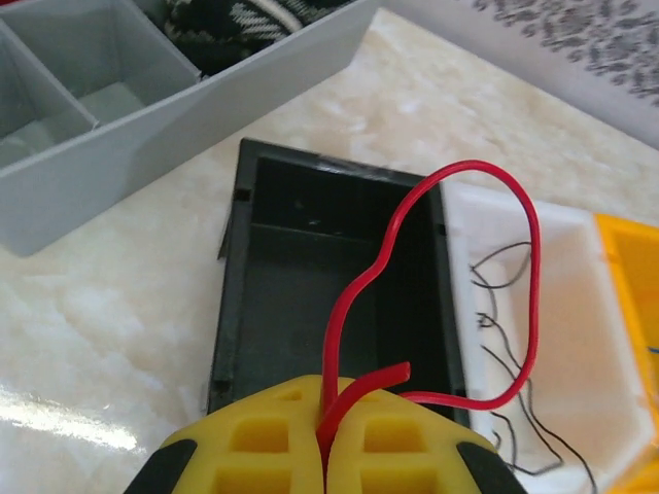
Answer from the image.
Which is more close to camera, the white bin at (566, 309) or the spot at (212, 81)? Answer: It's the spot at (212, 81).
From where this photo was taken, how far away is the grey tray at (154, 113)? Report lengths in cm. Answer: 20.0 centimeters, roughly.
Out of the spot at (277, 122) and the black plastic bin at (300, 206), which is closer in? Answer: The black plastic bin at (300, 206) is in front.
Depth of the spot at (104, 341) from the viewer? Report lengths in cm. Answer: The camera is 22.3 centimeters from the spot at (104, 341).
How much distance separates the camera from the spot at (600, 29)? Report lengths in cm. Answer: It's roughly 39.9 centimeters from the lens.
